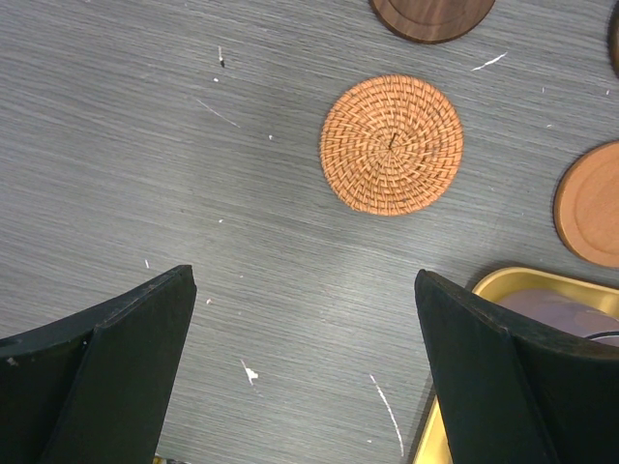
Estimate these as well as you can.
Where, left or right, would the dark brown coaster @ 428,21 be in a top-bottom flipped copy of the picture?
right
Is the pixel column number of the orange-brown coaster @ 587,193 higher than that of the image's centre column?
yes
